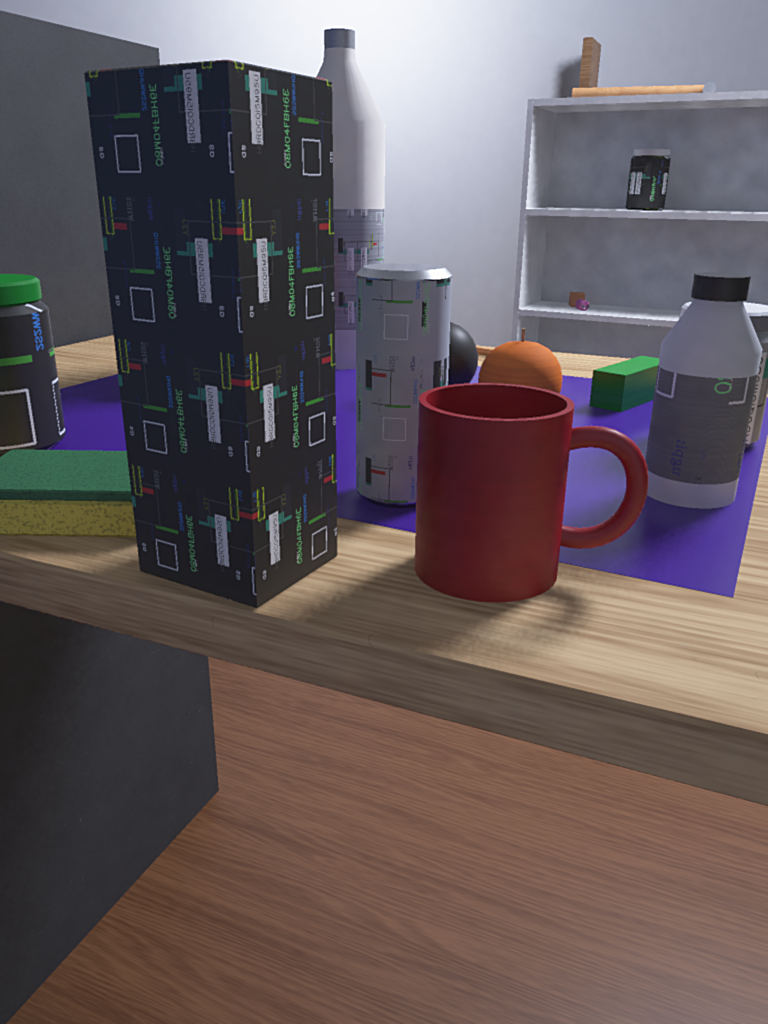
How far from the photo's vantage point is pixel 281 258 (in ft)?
1.07

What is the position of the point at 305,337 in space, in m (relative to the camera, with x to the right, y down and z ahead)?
(-0.034, -0.076, 0.351)

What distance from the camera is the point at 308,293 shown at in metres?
0.35

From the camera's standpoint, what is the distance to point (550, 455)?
349 mm

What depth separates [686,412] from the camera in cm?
46.4

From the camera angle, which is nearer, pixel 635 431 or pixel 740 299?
pixel 740 299

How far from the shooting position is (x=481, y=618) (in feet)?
1.16

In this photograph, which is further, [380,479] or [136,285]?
[380,479]

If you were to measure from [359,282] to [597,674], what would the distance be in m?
0.24

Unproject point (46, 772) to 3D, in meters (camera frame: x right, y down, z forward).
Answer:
(-0.434, 0.335, 1.042)

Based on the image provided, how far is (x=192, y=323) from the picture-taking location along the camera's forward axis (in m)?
0.33

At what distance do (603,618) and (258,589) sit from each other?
152mm

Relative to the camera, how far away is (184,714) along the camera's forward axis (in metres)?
1.31

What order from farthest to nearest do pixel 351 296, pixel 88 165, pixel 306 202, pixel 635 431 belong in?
pixel 88 165 > pixel 351 296 > pixel 635 431 > pixel 306 202

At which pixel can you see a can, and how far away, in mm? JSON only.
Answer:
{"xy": [397, 372], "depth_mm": 441}

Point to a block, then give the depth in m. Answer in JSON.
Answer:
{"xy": [624, 384], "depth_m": 0.676}

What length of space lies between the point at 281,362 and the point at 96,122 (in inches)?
4.58

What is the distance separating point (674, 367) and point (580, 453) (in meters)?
0.12

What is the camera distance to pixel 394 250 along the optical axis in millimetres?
3371
